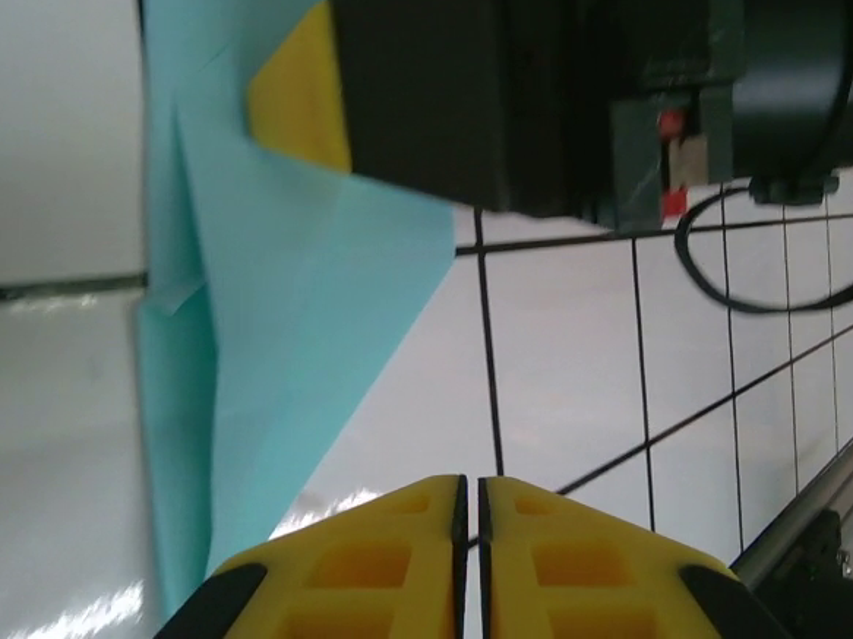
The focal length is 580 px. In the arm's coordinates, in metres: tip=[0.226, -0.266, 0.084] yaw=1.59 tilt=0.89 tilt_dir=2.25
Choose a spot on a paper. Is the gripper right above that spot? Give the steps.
Paper: at (294, 304)
Going straight down, the gripper lands at: (262, 430)
Gap right in the picture ≈ 0.008 m
Gap up in the picture ≈ 0.033 m
Picture right, in the arm's axes = (cos(yaw), sin(yaw)) = (cos(1.59), sin(1.59)) = (-0.019, 1.000)
Picture up, in the arm's axes = (-sin(yaw), cos(yaw)) = (-1.000, -0.019)
Move = gap right × picture right + gap up × picture up = 0.008 × (-0.019, 1.000) + 0.033 × (-1.000, -0.019) = (-0.033, 0.007) m
Target = tip + move = (0.226, -0.266) + (-0.033, 0.007) = (0.193, -0.259) m
Distance to move = √((-0.033)² + 0.007²) = 0.034 m
Lined up (within 0.02 m)? 0.034 ≥ 0.02, so no
